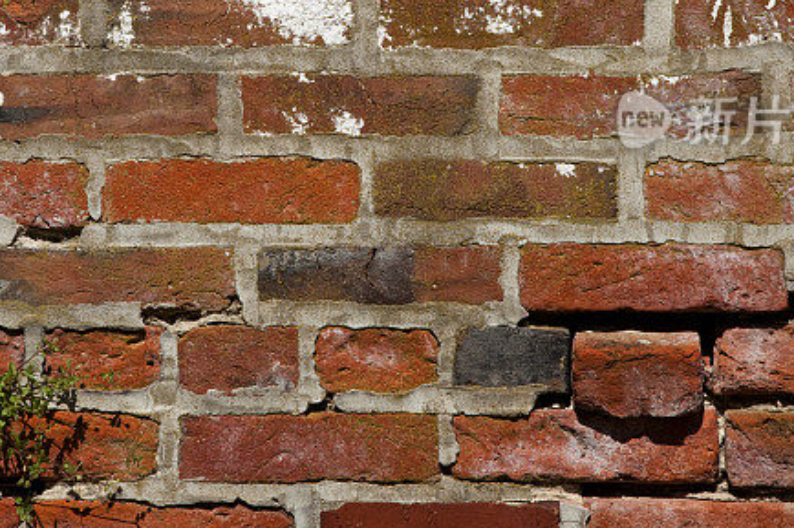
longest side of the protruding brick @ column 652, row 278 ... 21.9 centimeters
